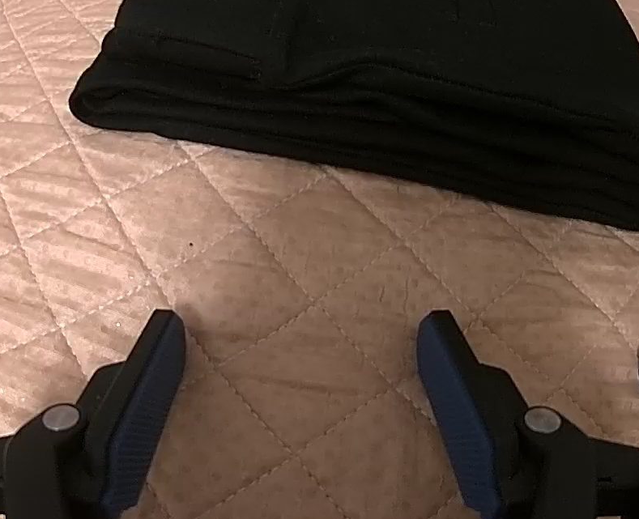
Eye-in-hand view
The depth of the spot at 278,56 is 13 centimeters.
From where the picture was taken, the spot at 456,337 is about 10 centimeters away.
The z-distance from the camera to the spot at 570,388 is 11 centimeters.
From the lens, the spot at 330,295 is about 13 centimeters away.
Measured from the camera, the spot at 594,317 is 12 centimeters away.
